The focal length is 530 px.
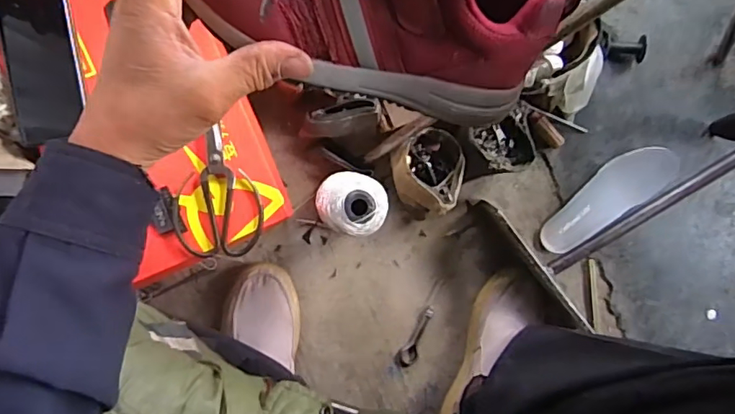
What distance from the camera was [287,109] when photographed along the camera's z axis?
2.196 feet

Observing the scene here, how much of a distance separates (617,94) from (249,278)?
1.769 feet

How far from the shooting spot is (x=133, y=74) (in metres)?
0.27

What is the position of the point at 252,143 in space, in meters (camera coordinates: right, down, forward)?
(-0.126, -0.069, 0.580)

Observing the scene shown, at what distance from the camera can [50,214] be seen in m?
0.26

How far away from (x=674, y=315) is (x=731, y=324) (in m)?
0.07

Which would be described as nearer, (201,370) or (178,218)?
(201,370)

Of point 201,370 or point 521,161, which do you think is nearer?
point 201,370

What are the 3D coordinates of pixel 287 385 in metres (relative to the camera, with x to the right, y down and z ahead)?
(-0.059, 0.132, 0.391)

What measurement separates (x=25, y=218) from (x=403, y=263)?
51.2 cm

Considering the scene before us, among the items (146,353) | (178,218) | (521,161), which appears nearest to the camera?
(146,353)

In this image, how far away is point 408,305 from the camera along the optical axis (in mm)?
724

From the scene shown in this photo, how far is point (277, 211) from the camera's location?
0.59m

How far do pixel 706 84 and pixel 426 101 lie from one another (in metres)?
0.57

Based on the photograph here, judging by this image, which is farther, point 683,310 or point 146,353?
point 683,310

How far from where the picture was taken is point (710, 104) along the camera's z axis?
28.26 inches

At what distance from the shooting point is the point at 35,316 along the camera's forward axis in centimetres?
24.5

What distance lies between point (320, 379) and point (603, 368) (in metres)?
0.36

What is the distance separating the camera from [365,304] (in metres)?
0.71

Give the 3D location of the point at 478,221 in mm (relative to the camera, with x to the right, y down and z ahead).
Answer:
(156, 20, 746)

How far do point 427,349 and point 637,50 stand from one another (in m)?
0.48

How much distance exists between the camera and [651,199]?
2.233ft

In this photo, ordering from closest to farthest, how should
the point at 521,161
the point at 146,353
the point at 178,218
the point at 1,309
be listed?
the point at 1,309, the point at 146,353, the point at 178,218, the point at 521,161
